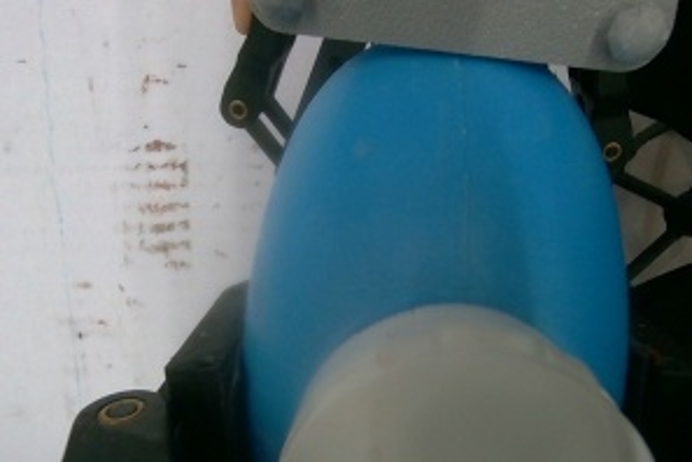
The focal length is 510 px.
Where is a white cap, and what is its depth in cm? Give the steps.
Location: (464, 453)
Endpoints: (292, 432), (634, 432)
Apparent size = 634 - 292 = 342 px
Actual size ≈ 3.9 cm
Depth = focal length × actual size / apparent size = 510 × 3.9 / 342 = 5.8 cm
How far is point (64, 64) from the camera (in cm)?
29.4
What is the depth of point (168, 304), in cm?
32.2
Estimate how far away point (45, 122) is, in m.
0.300
